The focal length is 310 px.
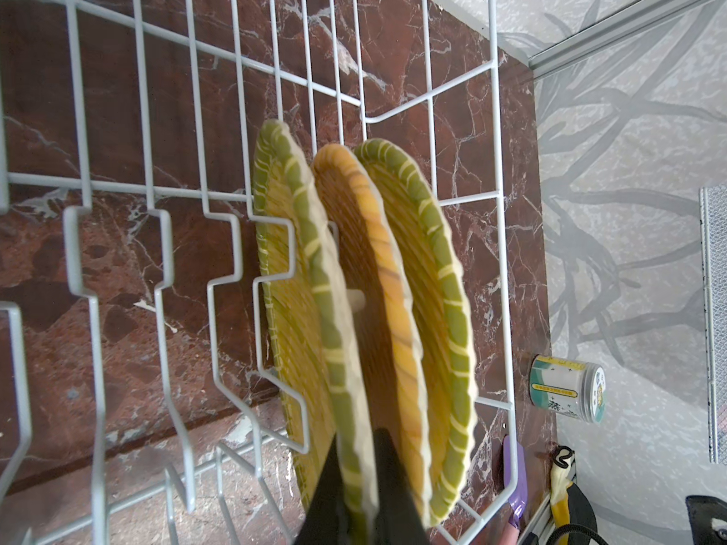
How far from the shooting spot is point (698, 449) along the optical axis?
501 millimetres

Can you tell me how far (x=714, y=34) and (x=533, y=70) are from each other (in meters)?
0.23

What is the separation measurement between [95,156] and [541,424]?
66.9 centimetres

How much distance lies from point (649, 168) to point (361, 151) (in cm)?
61.5

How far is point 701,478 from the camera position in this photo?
1.649 feet

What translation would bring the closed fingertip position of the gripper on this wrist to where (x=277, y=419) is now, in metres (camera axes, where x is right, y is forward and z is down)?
(-0.064, 0.131, 0.052)

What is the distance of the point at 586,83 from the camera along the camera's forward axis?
552 millimetres

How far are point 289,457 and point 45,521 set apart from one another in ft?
0.43

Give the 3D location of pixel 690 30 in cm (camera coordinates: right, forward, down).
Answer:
(48.5, 45.2, -33.7)

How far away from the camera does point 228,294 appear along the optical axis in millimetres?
206

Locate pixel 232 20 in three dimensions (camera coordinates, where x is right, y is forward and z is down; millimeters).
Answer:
(-91, 212, -163)

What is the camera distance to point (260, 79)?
0.22 metres

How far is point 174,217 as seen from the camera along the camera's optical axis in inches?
7.35

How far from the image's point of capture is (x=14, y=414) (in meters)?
0.14

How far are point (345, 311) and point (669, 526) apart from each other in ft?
2.72

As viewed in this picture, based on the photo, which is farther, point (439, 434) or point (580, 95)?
point (580, 95)

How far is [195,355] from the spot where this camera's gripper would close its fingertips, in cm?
14.4

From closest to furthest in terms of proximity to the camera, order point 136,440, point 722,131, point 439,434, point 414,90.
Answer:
1. point 439,434
2. point 136,440
3. point 414,90
4. point 722,131

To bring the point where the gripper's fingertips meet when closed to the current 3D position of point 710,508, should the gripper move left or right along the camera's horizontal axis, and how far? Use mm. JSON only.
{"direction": "right", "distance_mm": 220}

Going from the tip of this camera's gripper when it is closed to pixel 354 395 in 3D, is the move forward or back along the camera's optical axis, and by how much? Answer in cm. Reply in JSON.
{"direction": "back", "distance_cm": 3.3}

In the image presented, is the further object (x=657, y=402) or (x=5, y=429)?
(x=657, y=402)

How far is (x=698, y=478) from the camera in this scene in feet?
1.66

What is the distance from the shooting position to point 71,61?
0.519 feet

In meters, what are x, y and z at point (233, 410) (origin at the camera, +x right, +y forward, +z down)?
(-0.088, 0.208, 0.088)

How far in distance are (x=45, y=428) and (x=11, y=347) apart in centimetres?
4.0

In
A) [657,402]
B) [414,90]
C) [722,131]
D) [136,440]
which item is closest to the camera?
[136,440]

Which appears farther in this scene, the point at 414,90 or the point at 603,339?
the point at 603,339
